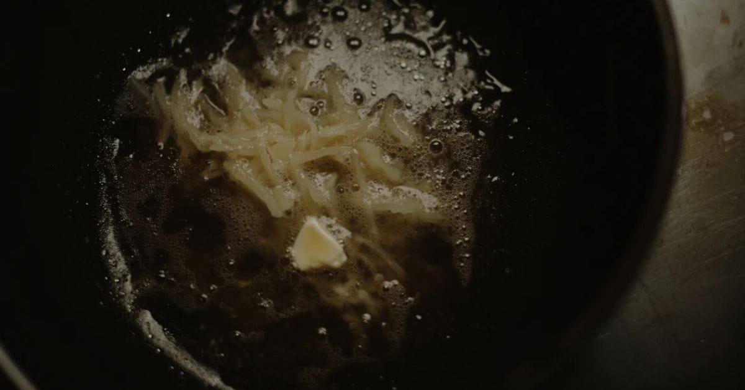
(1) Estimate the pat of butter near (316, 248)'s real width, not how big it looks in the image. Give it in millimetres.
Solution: Approximately 18mm.
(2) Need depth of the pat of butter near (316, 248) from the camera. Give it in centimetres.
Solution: I'd say 27.2cm.
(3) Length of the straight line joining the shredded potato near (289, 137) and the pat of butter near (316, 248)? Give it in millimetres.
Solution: Straight line: 40mm.
